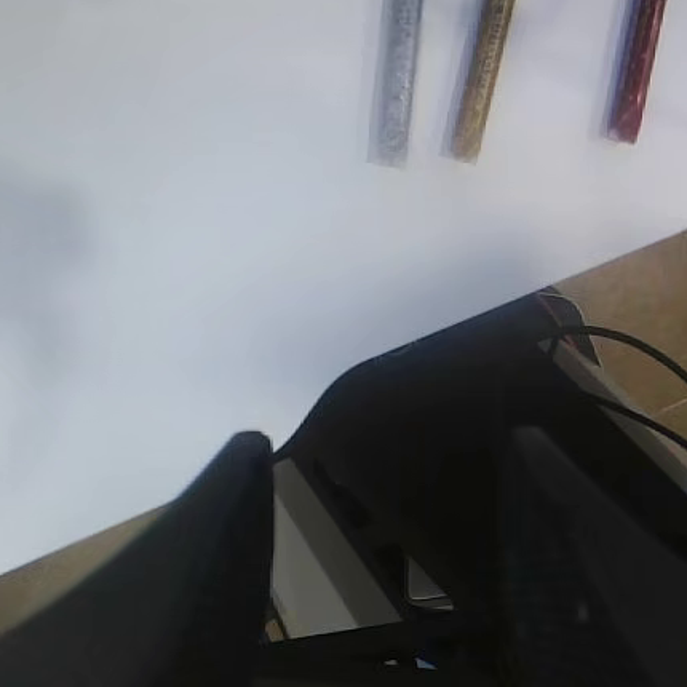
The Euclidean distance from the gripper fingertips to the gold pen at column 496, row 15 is 28.9 centimeters.
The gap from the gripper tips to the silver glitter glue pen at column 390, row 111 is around 25.8 centimeters.
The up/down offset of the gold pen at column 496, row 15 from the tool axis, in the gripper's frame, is 5.6 centimeters up.
